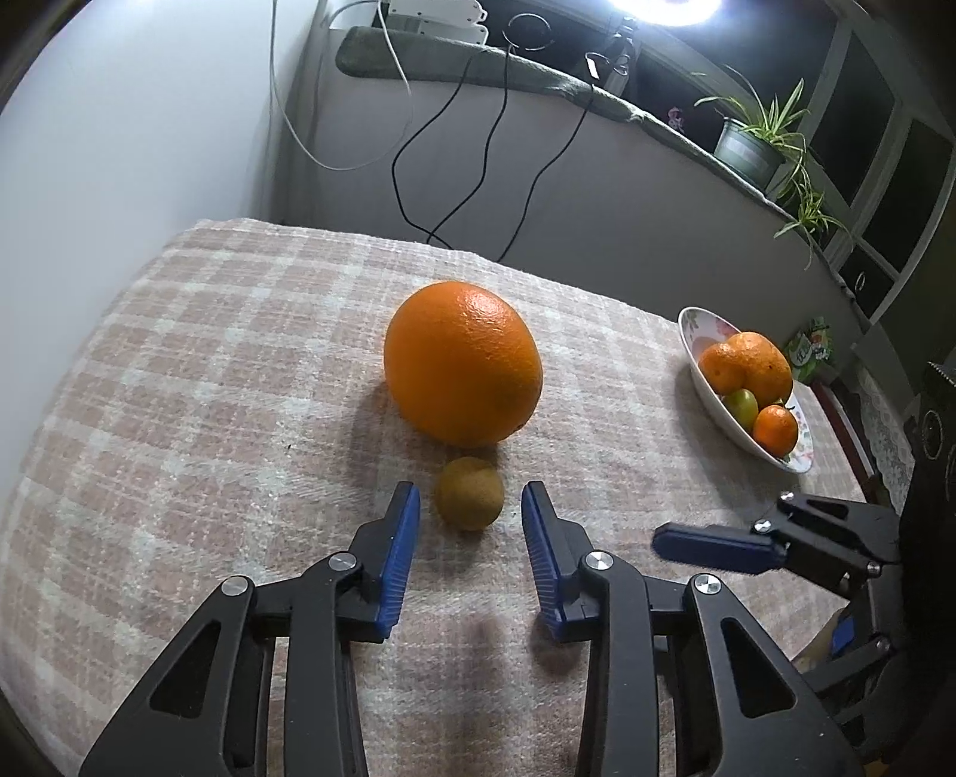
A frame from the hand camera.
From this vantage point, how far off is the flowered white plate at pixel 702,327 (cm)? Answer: 28.5 cm from the camera.
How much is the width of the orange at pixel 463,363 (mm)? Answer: Probably around 60 mm.
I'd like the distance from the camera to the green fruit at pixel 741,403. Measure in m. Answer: The green fruit at pixel 741,403 sits about 0.215 m away.
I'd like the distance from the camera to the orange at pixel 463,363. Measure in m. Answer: It's about 0.130 m away.
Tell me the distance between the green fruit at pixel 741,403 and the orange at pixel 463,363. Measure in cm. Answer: 21.7 cm or so.
